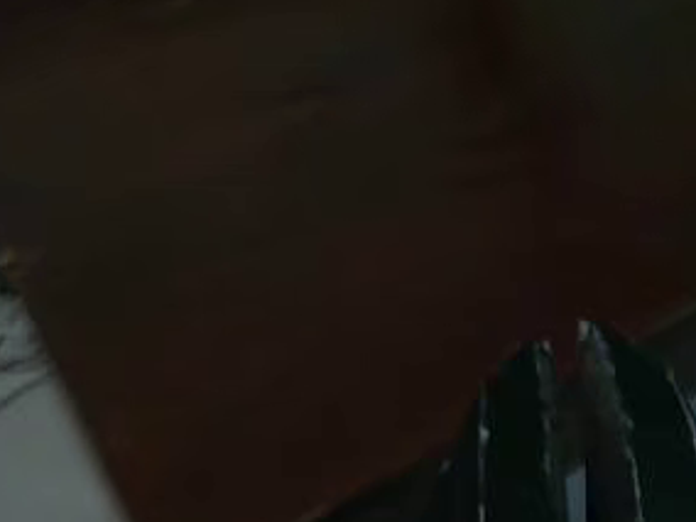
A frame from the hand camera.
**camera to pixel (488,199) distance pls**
33.0 centimeters

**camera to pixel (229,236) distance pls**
33.6 centimeters

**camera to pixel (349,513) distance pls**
25.3 centimeters

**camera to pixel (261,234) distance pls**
33.3 centimeters

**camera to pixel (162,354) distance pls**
29.8 centimeters

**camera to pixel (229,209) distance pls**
34.7 centimeters

